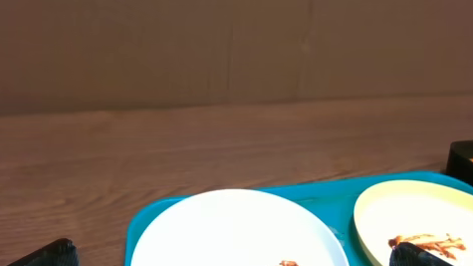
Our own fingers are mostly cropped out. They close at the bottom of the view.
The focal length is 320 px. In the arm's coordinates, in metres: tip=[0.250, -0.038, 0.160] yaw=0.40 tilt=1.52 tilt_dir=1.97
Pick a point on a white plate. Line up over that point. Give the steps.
White plate: at (223, 236)
Spot straight below the gripper: below the picture
Error right in the picture ≈ 0.000 m
Error up in the picture ≈ 0.172 m
Picture right, in the arm's axes = (cos(yaw), sin(yaw)) = (cos(0.40), sin(0.40)) = (0.921, 0.389)
Picture up, in the arm's axes = (-sin(yaw), cos(yaw)) = (-0.389, 0.921)
Move = error right · picture right + error up · picture up = 0.000 · (0.921, 0.389) + 0.172 · (-0.389, 0.921) = (-0.067, 0.158) m
Goal = tip + move = (0.250, -0.038) + (-0.067, 0.158) = (0.183, 0.120) m
Distance to move = √((-0.067)² + 0.158²) = 0.172 m
Already lined up (within 0.02 m)? 0.172 ≥ 0.02, so no
